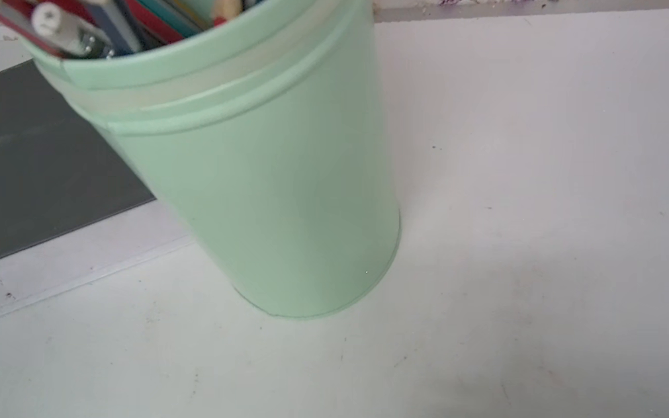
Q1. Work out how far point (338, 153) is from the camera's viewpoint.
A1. 153mm

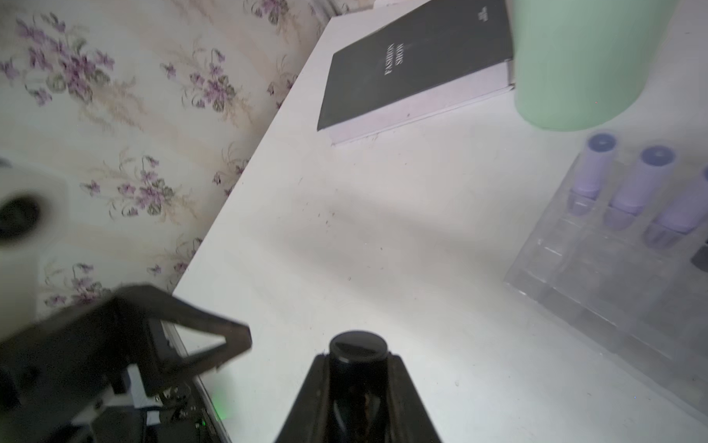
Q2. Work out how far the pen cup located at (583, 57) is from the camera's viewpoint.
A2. 200mm

